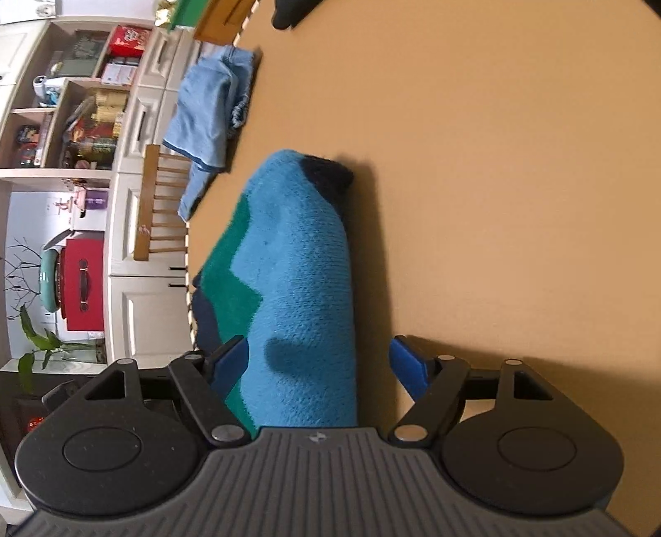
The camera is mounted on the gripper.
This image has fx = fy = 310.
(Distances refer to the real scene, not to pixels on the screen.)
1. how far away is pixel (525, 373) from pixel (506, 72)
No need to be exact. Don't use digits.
Thirteen centimetres
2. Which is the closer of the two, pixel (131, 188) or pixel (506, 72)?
Pixel (506, 72)
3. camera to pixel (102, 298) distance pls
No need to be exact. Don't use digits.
Ninety-five centimetres
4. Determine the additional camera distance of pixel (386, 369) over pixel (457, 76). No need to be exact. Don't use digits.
Four centimetres
